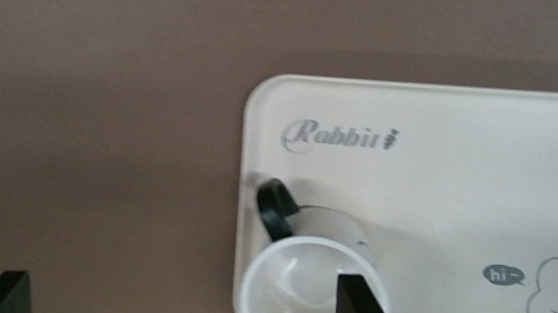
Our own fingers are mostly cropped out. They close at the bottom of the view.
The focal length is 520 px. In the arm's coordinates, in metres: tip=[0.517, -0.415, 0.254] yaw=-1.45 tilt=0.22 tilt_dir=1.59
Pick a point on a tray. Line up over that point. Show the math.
Tray: pixel (493, 198)
Going straight down, the gripper lands at: (273, 160)
Error right in the picture: about 0.161 m
Error up in the picture: about -0.026 m
Picture right, in the arm's axes = (cos(yaw), sin(yaw)) = (cos(-1.45), sin(-1.45)) = (0.121, -0.993)
Picture up, in the arm's axes = (-sin(yaw), cos(yaw)) = (0.993, 0.121)
Move = error right * picture right + error up * picture up = 0.161 * (0.121, -0.993) + (-0.026) * (0.993, 0.121) = (-0.006, -0.163) m
New position = tip + move = (0.517, -0.415) + (-0.006, -0.163) = (0.511, -0.578) m
Length of the move = sqrt((-0.006)^2 + (-0.163)^2) = 0.163 m
Lined up already (within 0.02 m)? 0.163 >= 0.02, so no
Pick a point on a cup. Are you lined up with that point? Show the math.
Cup: pixel (287, 296)
Going straight down, the gripper lands at: (273, 160)
Error right in the picture: about 0.009 m
Error up in the picture: about -0.112 m
Picture right, in the arm's axes = (cos(yaw), sin(yaw)) = (cos(-1.45), sin(-1.45)) = (0.121, -0.993)
Picture up, in the arm's axes = (-sin(yaw), cos(yaw)) = (0.993, 0.121)
Move = error right * picture right + error up * picture up = 0.009 * (0.121, -0.993) + (-0.112) * (0.993, 0.121) = (-0.110, -0.022) m
New position = tip + move = (0.517, -0.415) + (-0.110, -0.022) = (0.407, -0.437) m
Length of the move = sqrt((-0.110)^2 + (-0.022)^2) = 0.112 m
Lined up (within 0.02 m)? 0.112 >= 0.02, so no
